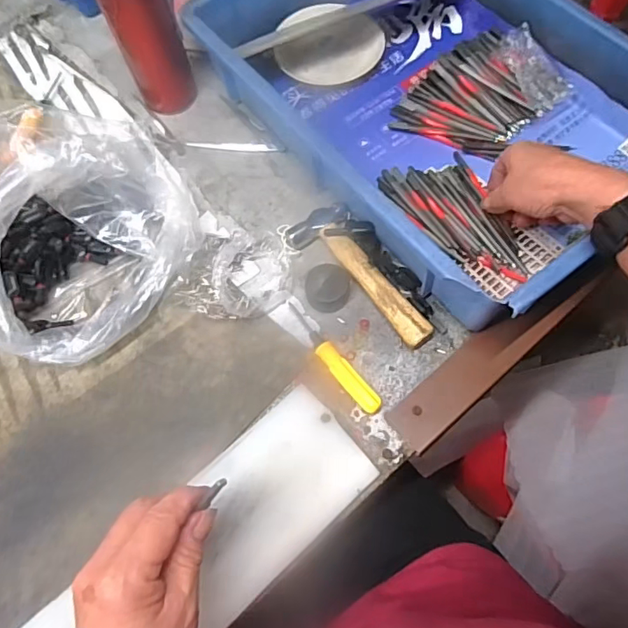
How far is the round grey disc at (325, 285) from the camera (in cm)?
44.5
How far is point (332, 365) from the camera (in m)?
0.42
